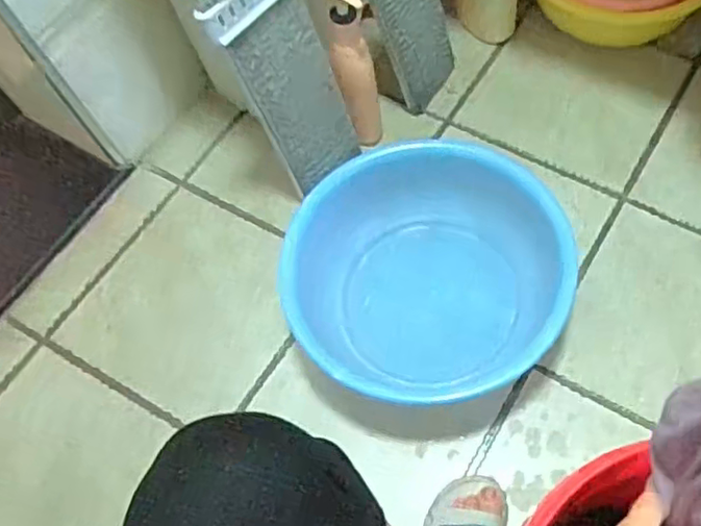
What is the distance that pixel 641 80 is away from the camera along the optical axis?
40.65 inches

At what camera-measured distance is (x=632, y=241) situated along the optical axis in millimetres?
899

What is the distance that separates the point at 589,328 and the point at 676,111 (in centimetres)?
40.1

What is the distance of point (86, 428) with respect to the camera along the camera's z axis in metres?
0.893

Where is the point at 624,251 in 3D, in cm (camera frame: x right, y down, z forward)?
(39.0, -1.7, 89.3)

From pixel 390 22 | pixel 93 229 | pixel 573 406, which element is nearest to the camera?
pixel 573 406

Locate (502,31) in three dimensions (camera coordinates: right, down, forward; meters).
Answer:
(0.256, -0.383, 1.100)

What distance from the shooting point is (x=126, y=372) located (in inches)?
36.63

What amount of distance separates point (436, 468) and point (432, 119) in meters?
0.552

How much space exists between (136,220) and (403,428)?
553mm

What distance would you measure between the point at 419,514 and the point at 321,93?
570mm

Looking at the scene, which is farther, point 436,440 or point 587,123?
point 587,123

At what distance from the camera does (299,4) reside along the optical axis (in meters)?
0.828

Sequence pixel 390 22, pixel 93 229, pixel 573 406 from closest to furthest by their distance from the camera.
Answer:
pixel 573 406 → pixel 390 22 → pixel 93 229

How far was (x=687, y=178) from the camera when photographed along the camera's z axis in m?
0.934

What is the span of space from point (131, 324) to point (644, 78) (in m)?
0.869

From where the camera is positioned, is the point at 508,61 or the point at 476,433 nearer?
the point at 476,433

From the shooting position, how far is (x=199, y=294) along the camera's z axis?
97.2cm

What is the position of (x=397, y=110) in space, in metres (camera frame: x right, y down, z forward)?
(0.077, -0.234, 1.041)

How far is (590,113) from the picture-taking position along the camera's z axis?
1032 millimetres

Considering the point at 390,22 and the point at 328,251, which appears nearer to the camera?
the point at 328,251

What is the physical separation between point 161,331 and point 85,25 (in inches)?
16.58

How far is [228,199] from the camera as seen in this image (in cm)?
106.8
